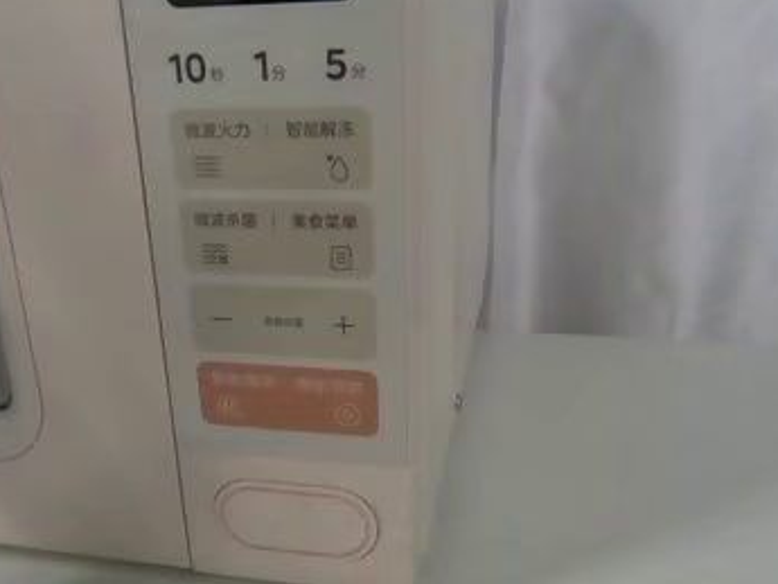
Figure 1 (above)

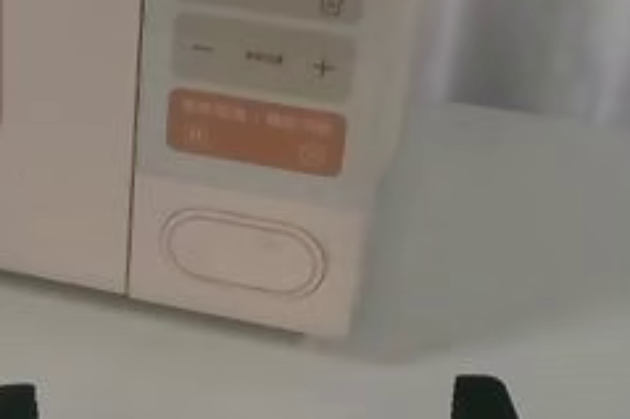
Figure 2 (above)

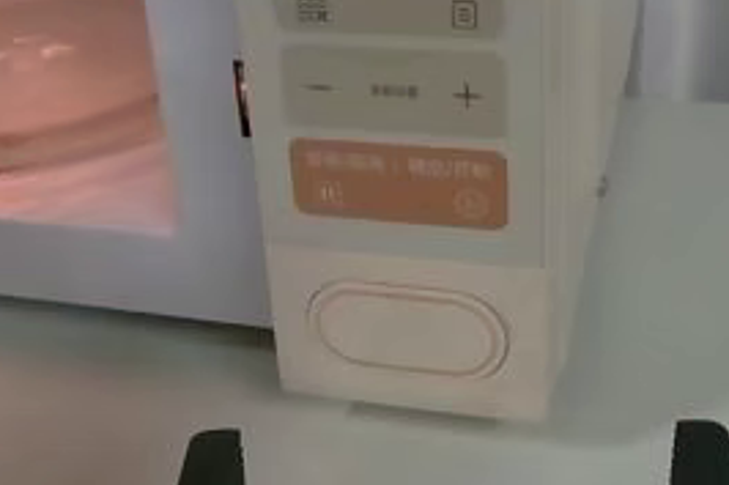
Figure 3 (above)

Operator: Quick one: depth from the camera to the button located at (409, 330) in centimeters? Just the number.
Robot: 30.5
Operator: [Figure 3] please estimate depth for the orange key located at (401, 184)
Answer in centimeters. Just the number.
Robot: 28.5
